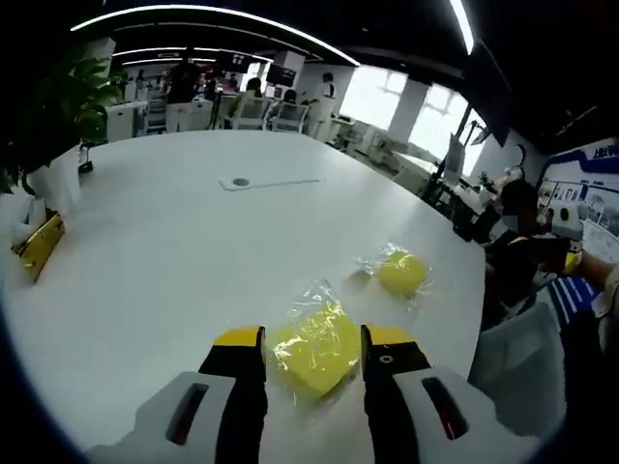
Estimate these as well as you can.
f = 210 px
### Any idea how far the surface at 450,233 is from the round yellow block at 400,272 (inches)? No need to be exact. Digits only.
19

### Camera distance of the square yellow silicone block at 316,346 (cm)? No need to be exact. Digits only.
17

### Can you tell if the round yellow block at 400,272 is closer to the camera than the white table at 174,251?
No

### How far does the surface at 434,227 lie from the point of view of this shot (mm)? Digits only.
605

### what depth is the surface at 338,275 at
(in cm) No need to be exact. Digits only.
31

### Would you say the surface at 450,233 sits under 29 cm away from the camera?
No

